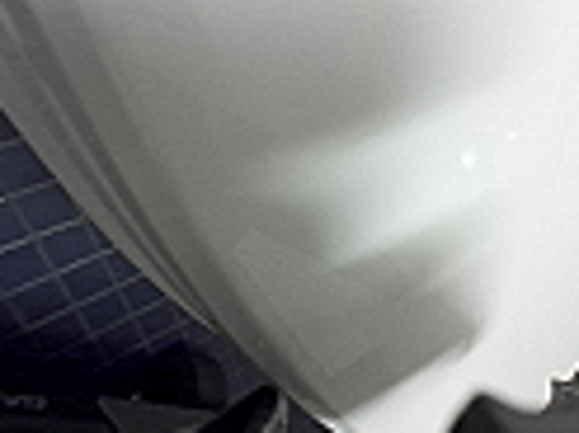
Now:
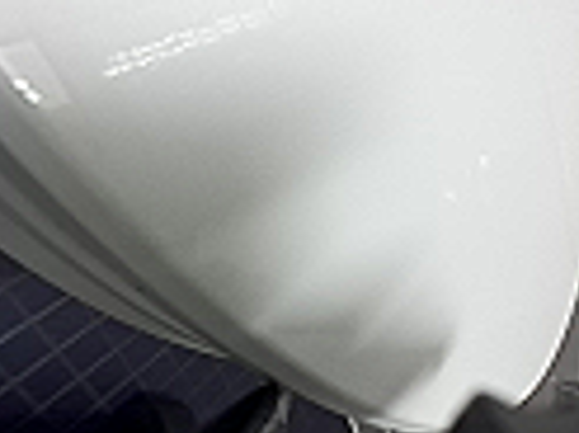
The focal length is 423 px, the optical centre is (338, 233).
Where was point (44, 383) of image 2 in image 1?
[100, 313]
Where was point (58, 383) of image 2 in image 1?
[112, 316]
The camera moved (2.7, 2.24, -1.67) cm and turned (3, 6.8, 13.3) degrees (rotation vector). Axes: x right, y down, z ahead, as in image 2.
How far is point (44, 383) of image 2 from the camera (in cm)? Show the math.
Same point in image 1: (100, 313)
Lens distortion: small
With the camera's turn undone = (100, 313) rotated by (-3, -6.8, -13.3) degrees = (56, 407)
Shift in y = 407 - 383 = 24 px
Pixels from centre = 407 - 233 = 174 px
Depth = (focal length · move down - pixels from centre · move ahead) / shift = (423 · 2.24 - 174 · (-1.67)) / 24 = (947.52 - (-290.58)) / 24 = 1238.1 / 24 = 51.6 cm
